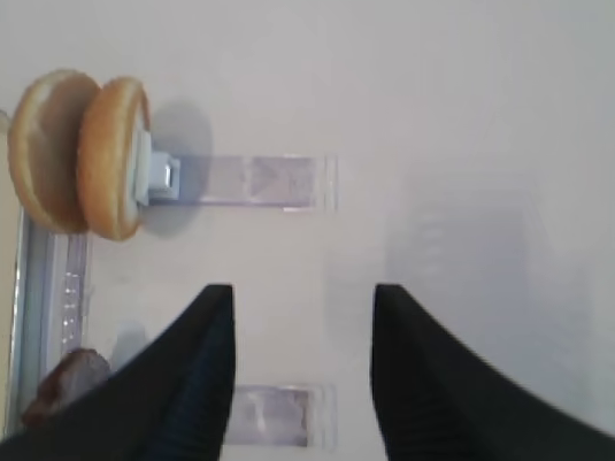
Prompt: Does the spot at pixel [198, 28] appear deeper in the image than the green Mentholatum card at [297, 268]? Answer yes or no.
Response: The camera can't see the green Mentholatum card from here.

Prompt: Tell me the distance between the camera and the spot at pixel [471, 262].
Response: 37.2 centimeters.

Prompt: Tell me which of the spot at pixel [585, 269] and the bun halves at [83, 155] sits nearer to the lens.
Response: The bun halves at [83, 155].

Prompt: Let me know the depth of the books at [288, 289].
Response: I don't see the books anywhere in the frame.

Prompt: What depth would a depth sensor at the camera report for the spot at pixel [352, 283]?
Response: 37.2 centimeters.

